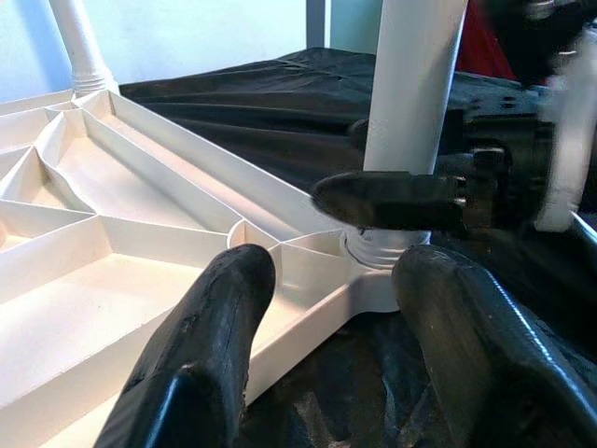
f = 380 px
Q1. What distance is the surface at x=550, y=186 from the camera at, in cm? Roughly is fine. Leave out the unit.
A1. 14

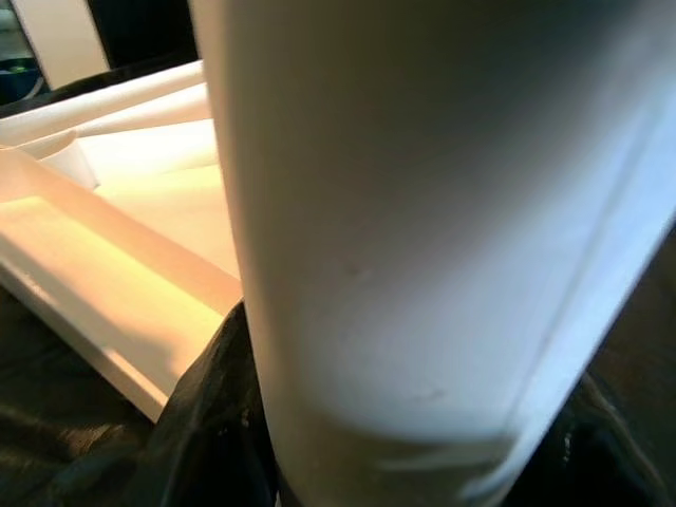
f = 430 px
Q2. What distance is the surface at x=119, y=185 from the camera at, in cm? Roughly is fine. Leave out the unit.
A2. 29

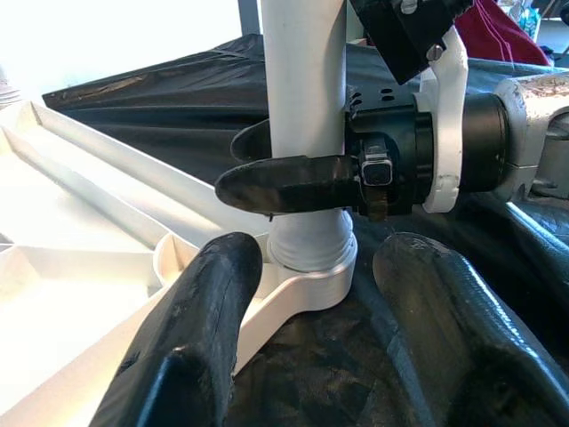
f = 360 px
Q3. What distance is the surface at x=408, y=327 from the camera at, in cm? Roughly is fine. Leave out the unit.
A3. 8

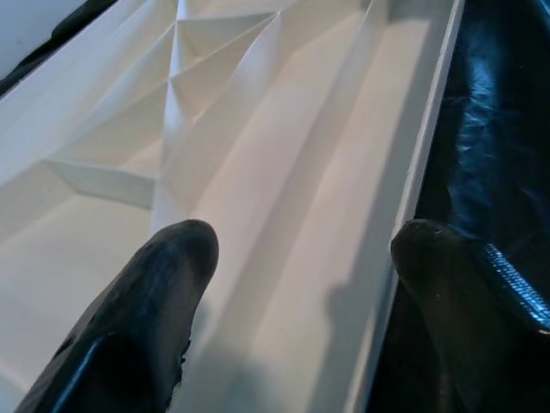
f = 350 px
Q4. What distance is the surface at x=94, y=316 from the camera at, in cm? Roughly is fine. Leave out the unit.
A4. 6

